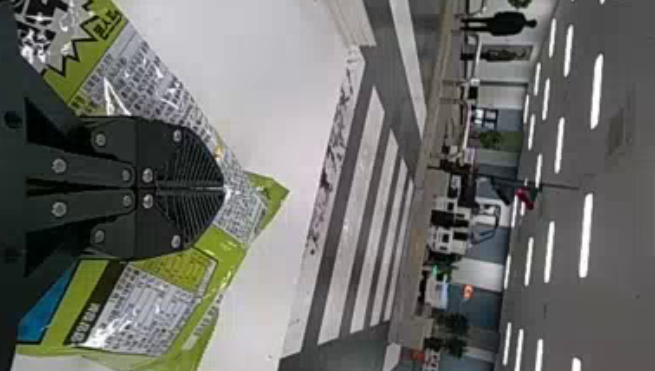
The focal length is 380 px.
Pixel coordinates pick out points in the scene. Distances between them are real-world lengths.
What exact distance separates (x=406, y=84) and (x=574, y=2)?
6.809 metres

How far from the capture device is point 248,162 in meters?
0.377

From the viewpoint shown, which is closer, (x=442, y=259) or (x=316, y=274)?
(x=316, y=274)

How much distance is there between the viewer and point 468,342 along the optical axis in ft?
41.536

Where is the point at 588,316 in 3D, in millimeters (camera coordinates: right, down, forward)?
(3548, 1781, 4952)

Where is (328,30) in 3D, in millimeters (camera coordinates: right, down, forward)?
(2, -213, 515)

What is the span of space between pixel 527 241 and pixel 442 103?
5531 mm

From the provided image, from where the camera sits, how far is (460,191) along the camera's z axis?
30.524 ft

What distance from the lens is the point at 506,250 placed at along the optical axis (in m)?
13.211

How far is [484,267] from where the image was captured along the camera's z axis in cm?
1330.3

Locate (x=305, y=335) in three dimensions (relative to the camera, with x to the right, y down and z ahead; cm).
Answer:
(-15.0, 105.7, 265.3)

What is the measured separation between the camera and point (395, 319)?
6147mm

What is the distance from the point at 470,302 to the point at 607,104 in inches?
369.09

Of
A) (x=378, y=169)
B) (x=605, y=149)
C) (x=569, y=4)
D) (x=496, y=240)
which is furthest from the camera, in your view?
(x=496, y=240)

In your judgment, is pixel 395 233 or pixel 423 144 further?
pixel 423 144

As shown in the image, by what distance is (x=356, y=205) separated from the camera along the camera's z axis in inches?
131.26

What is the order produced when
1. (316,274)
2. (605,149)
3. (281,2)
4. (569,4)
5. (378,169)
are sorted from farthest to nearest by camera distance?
(569,4) → (605,149) → (378,169) → (316,274) → (281,2)

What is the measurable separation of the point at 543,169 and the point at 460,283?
5717mm

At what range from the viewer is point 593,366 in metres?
4.523

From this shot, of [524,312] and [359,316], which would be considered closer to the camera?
[359,316]

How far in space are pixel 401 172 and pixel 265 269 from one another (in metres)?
4.816

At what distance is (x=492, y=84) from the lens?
1371.7cm

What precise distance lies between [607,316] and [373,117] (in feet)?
12.267
